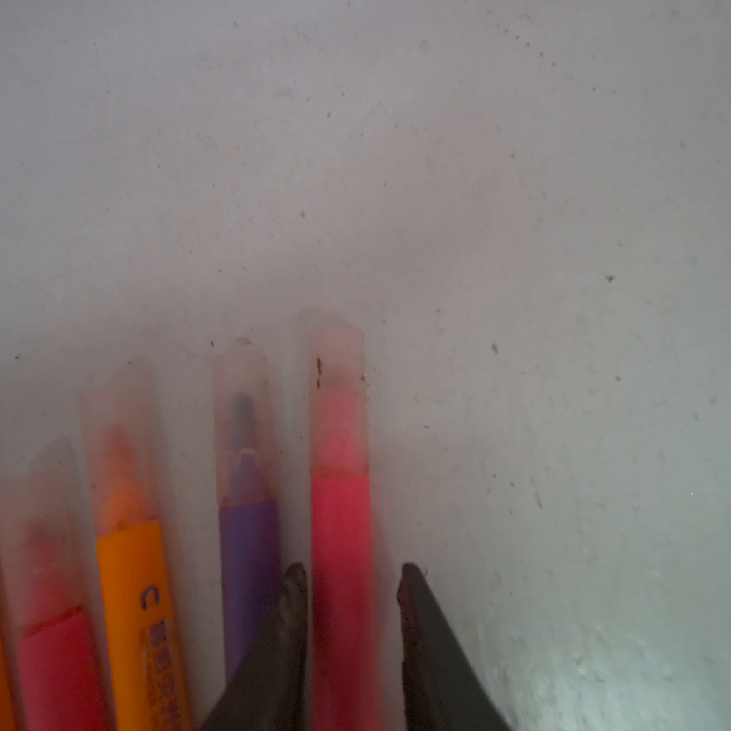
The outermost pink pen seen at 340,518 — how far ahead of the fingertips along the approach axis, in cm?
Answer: 1.2 cm
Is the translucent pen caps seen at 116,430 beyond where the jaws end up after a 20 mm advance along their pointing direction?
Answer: yes
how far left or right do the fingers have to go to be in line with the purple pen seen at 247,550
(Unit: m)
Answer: 0.025 m left
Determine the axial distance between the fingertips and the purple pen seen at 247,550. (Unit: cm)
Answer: 1.0 cm
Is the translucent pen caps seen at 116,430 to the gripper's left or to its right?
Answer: left
